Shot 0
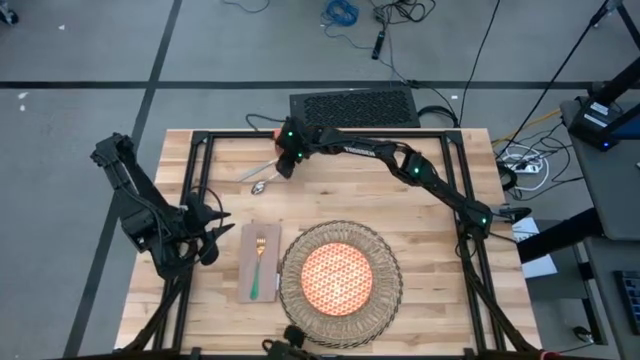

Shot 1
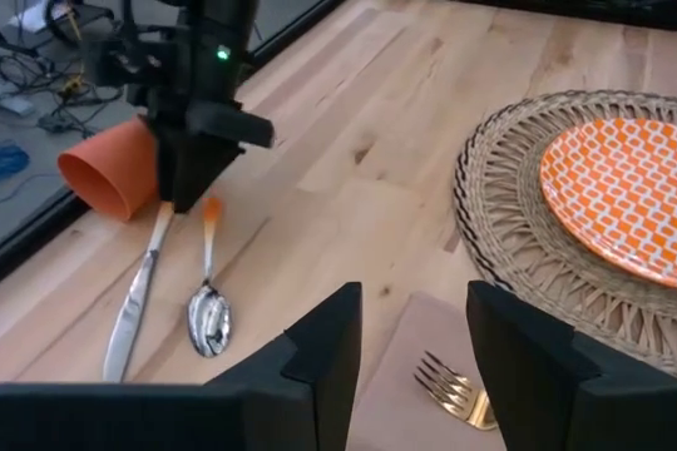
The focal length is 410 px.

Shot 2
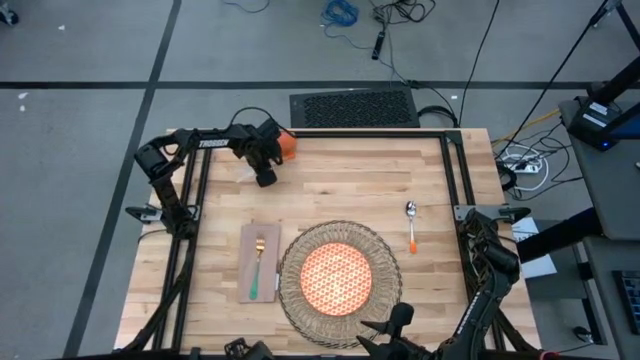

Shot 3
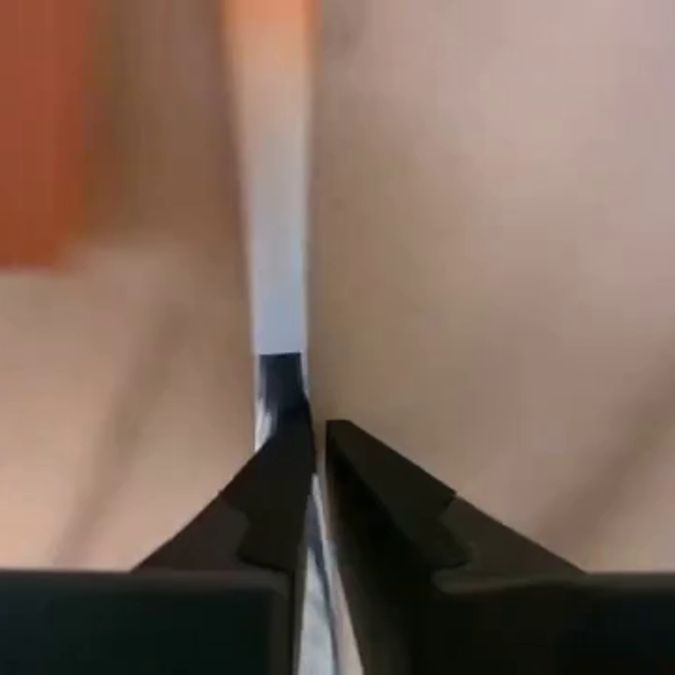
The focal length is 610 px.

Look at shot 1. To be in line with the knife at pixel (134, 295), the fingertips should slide 0.220 m left.
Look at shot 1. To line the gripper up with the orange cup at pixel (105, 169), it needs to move 0.252 m left.
